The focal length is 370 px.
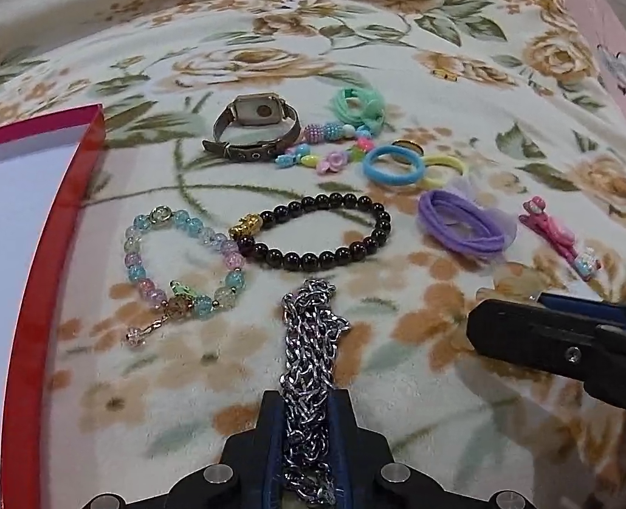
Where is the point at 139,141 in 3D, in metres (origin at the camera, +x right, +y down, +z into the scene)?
(-0.122, -0.084, 0.239)

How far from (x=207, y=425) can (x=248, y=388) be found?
19mm

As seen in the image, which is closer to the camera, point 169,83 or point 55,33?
point 169,83

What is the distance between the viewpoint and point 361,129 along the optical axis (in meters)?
0.25

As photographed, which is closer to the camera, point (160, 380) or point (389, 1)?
point (160, 380)

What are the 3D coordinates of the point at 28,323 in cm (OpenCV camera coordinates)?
(-10.6, 2.1, 10.8)

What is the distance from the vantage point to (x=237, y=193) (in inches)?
7.79

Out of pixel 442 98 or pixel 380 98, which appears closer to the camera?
pixel 380 98

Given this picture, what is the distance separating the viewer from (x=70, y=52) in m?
0.36

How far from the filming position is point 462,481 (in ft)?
0.32

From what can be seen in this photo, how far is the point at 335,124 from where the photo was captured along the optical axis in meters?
0.26

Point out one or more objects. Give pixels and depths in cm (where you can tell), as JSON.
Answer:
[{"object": "black bead bracelet", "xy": [324, 234]}, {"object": "watch", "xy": [254, 124], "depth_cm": 25.6}, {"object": "silver chain", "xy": [309, 353]}, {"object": "pastel bead bracelet", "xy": [178, 267]}]

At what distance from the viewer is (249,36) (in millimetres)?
393

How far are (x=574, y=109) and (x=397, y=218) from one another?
0.47m

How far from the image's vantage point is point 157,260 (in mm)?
159

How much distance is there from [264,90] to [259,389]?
247mm

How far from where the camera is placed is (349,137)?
25.1cm

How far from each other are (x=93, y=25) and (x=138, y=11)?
0.07 meters
